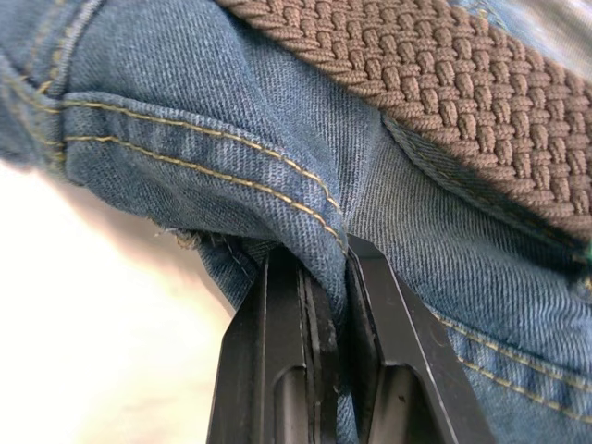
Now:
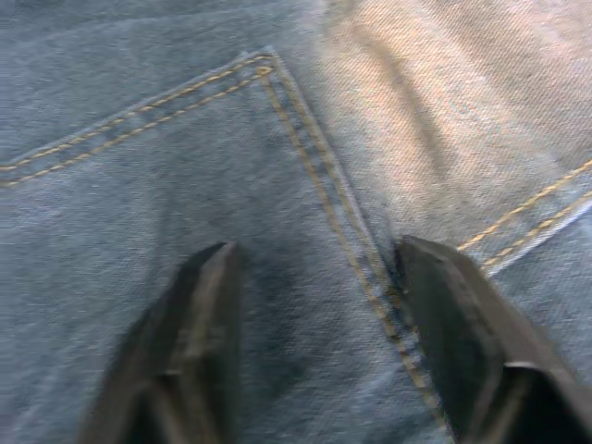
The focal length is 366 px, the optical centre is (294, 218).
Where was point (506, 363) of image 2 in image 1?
on the gripper
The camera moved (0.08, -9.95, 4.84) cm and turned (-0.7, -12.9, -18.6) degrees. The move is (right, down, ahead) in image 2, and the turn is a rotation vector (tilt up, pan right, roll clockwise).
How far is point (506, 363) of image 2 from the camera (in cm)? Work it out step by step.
Match in image 1: it moves with the camera, so can't triangulate
Depth: about 5.7 cm
